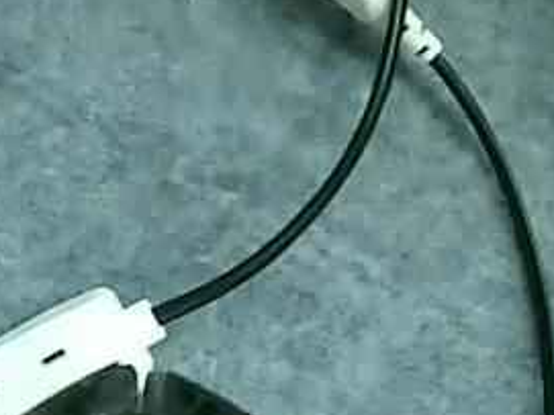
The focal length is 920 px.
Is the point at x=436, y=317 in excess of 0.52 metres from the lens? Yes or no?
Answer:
no
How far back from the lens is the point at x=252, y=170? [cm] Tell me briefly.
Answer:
The depth of the point at x=252, y=170 is 25.0 centimetres.
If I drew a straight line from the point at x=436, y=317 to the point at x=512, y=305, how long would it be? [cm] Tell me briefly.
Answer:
Measured point to point, the point at x=436, y=317 and the point at x=512, y=305 are 2.1 centimetres apart.
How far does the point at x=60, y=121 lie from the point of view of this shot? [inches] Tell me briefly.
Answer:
The point at x=60, y=121 lies at roughly 9.7 inches from the camera.
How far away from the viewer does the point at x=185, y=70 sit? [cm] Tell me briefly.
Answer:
Relative to the camera, the point at x=185, y=70 sits at a depth of 24.8 centimetres.
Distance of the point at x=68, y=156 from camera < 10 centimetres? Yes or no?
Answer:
no
